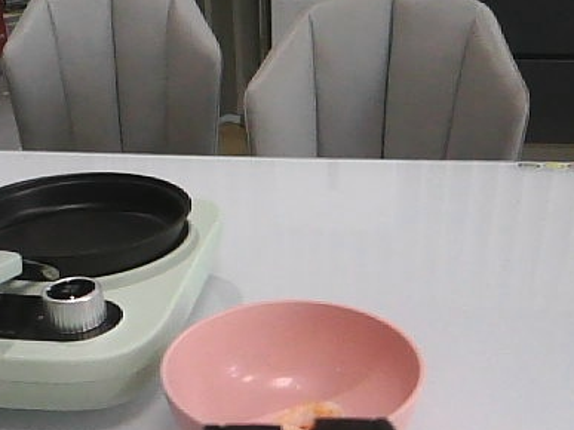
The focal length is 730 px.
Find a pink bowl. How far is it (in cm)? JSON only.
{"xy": [249, 362], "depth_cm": 41.8}
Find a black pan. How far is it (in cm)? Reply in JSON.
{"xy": [92, 224], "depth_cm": 55.3}
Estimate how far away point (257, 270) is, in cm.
61.0
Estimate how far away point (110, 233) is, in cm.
53.7
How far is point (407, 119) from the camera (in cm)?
130.2
